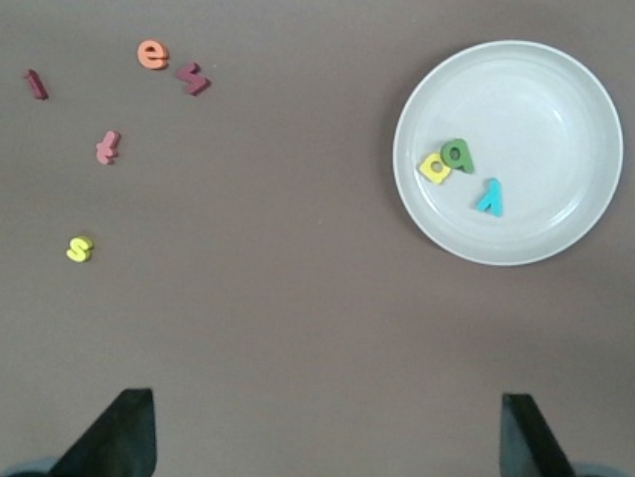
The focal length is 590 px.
Query: What's the distance to the spot at pixel (612, 118) from the camera position? In mm, please. No need to be exact.
Result: 471 millimetres
Query: Would you say the spot at pixel (148, 395) or the spot at pixel (86, 172) is farther from the camera?
Result: the spot at pixel (86, 172)
Query: I need to know: is the spot at pixel (404, 139) over 1000 millimetres from the camera?
Result: no
Query: Who's farther from the camera here, the spot at pixel (111, 130) or the spot at pixel (564, 151)?
Result: the spot at pixel (111, 130)
